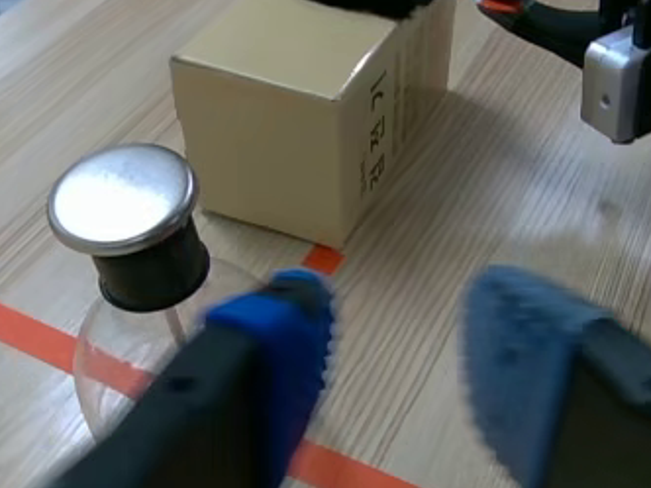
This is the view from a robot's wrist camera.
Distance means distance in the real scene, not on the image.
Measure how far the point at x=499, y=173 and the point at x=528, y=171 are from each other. 0.018 m
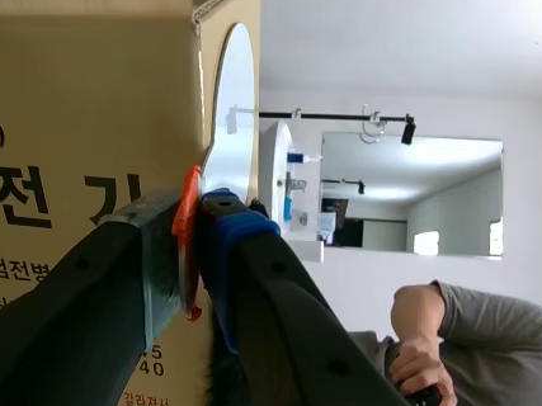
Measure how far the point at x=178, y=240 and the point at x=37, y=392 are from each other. 0.048 m
